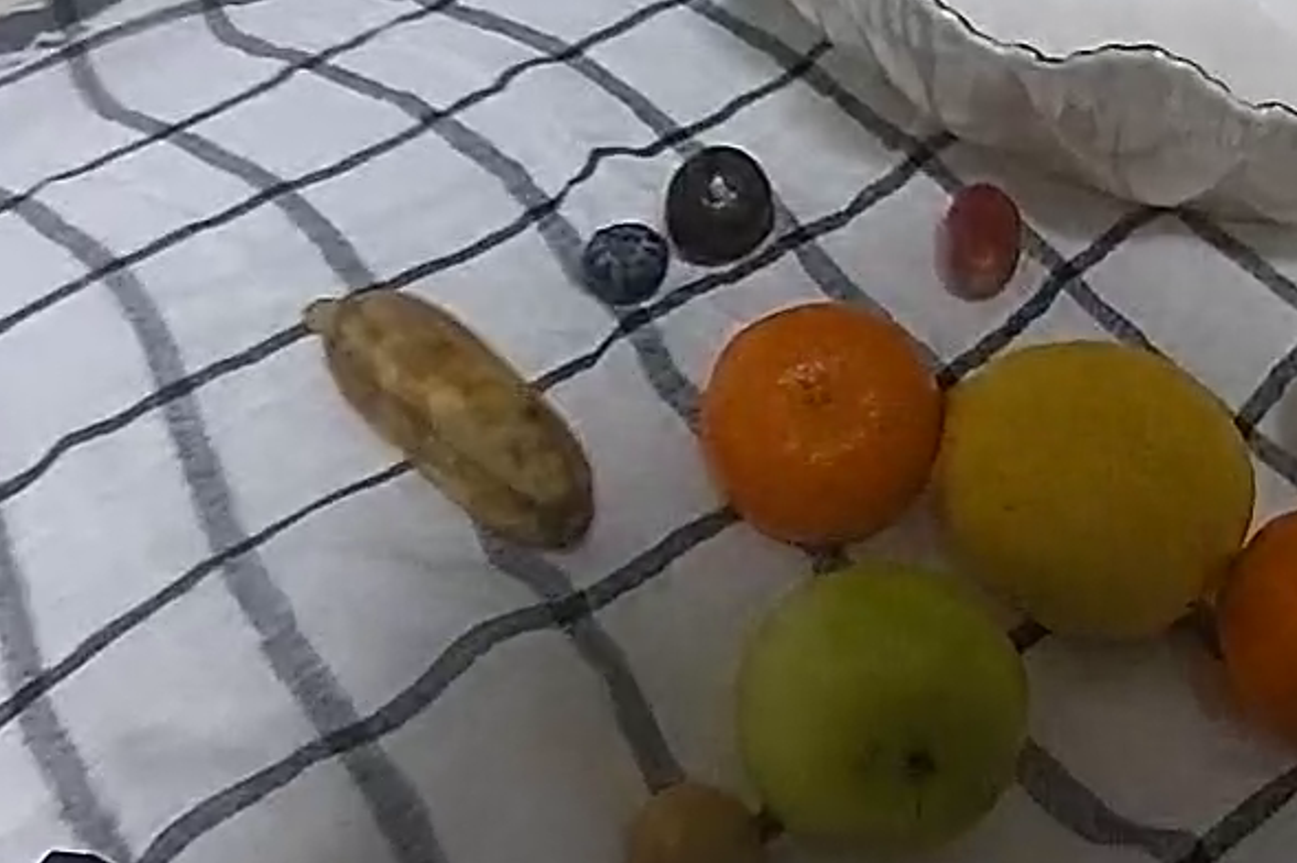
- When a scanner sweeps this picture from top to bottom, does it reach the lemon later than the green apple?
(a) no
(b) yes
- a
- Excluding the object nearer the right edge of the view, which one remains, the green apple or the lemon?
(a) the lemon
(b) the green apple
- b
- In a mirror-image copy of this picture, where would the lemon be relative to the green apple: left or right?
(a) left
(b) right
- a
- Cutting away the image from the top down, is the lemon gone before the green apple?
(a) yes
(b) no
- a
